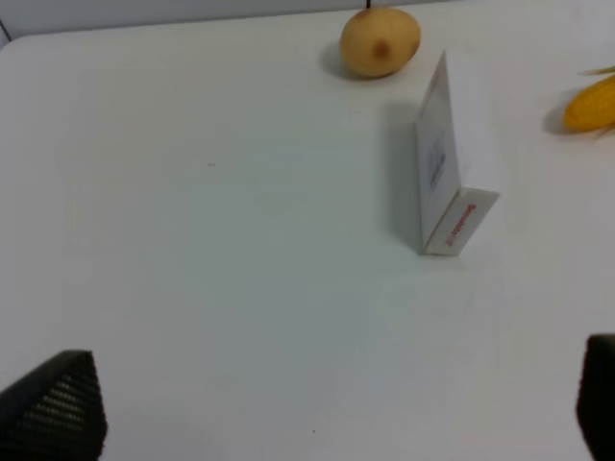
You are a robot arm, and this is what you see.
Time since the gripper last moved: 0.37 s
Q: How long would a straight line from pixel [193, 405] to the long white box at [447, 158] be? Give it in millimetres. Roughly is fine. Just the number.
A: 207
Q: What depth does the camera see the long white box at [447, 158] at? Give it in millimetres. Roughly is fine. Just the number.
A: 357
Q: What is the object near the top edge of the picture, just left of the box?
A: A roundish tan object, like a potato.
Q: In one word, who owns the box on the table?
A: Unknown; the photo can't tell me that.
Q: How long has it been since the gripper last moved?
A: 0.37 s
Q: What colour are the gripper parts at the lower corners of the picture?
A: They are black.
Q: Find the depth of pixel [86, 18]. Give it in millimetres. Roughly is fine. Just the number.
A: 558
